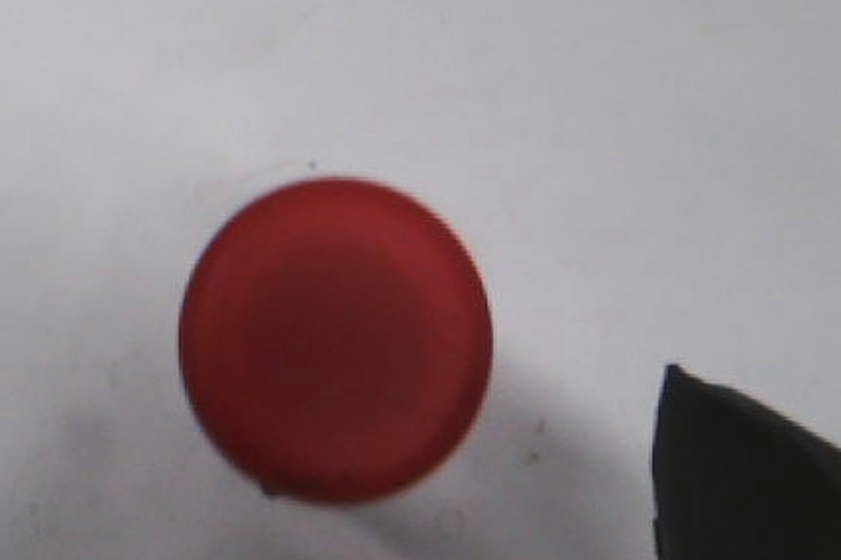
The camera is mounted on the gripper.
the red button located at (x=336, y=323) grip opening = 3.8 cm
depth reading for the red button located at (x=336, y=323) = 11.7 cm
